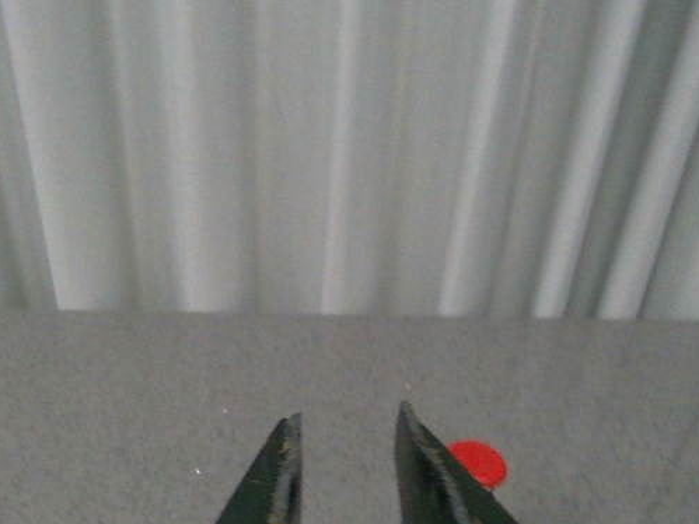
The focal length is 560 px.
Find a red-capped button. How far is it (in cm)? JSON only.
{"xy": [476, 456], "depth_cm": 33.9}
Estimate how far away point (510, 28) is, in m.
0.522
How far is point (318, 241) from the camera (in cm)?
62.9
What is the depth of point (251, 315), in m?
0.652
